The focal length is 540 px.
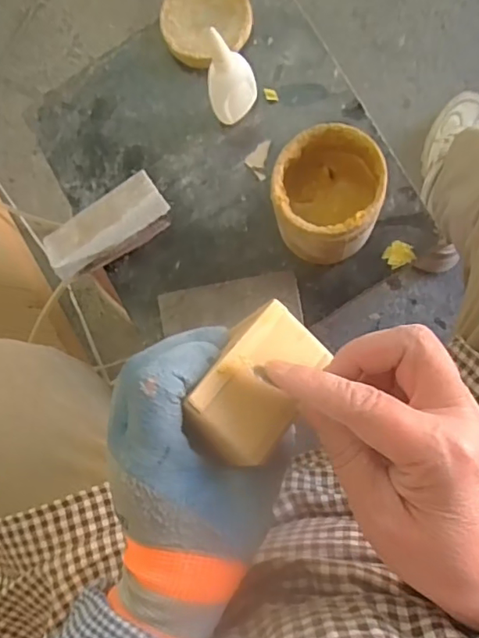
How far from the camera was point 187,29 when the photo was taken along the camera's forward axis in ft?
1.653

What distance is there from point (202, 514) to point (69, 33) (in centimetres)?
97.1

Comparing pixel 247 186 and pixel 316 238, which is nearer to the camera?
pixel 316 238

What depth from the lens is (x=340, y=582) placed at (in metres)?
0.307

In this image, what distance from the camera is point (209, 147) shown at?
50.2cm

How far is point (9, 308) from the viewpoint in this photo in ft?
2.496

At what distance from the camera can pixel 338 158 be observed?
16.39 inches

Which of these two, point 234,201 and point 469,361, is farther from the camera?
point 234,201

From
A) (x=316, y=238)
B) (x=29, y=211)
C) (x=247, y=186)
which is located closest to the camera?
(x=316, y=238)

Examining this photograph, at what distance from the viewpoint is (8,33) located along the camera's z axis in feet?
3.200

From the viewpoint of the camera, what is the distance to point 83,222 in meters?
0.497

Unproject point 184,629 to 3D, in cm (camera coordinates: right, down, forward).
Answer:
(-2.7, 15.4, 25.8)

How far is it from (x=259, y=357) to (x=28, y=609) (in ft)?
1.066

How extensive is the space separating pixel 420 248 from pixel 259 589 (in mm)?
302

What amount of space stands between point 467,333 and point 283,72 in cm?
28.4

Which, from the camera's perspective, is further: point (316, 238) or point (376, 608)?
point (316, 238)

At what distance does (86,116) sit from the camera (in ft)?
1.719

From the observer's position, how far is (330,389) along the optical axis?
234 mm

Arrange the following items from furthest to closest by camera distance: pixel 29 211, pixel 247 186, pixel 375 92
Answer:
pixel 29 211 → pixel 375 92 → pixel 247 186

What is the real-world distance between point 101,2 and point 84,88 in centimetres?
55.1

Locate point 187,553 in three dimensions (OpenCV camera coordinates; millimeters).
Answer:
(-25, 112, 250)

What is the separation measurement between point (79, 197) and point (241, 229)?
0.529ft

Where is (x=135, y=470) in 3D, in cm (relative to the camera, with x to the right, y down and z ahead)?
(-4.9, 7.2, 25.0)
